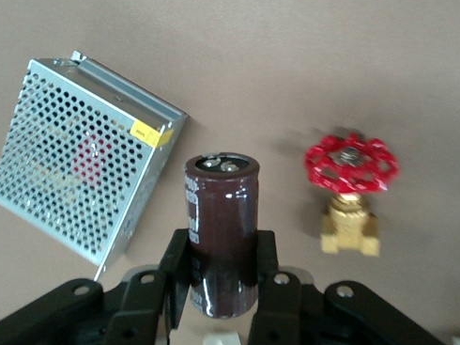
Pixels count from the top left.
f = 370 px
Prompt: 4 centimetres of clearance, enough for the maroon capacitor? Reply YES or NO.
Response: YES

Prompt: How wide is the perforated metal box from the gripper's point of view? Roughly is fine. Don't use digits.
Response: ten centimetres

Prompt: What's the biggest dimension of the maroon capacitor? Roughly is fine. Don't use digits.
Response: seven centimetres

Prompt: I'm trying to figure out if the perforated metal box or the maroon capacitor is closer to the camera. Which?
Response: the maroon capacitor

